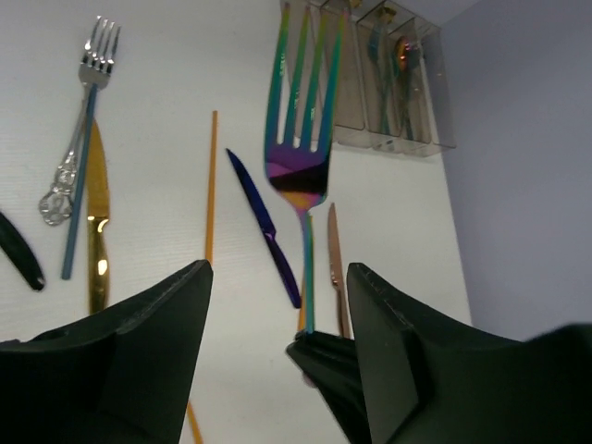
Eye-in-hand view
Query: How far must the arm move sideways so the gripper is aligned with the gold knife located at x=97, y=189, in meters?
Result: left by 0.179 m
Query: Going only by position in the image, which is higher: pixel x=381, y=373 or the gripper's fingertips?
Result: the gripper's fingertips
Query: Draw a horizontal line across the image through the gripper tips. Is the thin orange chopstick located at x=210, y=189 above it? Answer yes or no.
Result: yes
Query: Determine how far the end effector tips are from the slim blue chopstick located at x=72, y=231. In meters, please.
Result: 0.257 m
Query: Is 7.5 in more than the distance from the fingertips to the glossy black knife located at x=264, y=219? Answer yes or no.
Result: no
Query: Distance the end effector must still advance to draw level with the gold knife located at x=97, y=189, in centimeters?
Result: 16.0 cm
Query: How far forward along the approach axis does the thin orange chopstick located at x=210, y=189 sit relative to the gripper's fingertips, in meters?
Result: 0.211 m
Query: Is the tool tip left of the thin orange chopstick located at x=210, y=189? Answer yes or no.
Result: no
